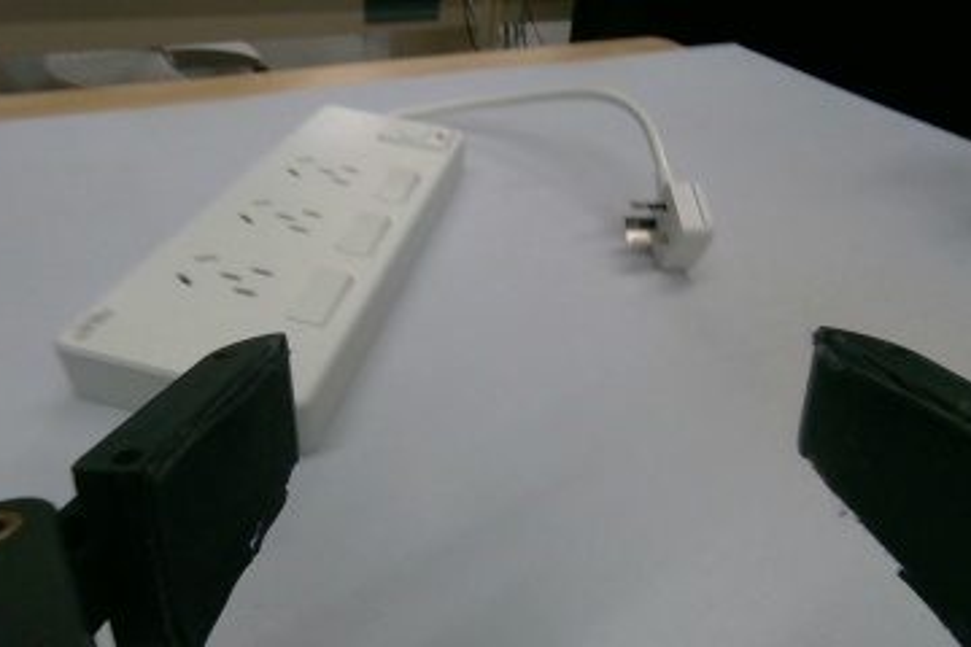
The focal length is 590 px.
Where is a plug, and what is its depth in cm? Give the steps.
Pixel: (670, 230)
Edges: (652, 251), (696, 184)
Apparent size = √((696 - 652)² + (251 - 184)²) = 80 px
Physical size ≈ 3.8 cm
Distance from the camera = focal length × physical size / apparent size = 590 × 3.8 / 80 = 28.0 cm
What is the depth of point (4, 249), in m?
0.25
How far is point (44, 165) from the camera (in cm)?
30.4
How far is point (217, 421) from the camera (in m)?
0.07
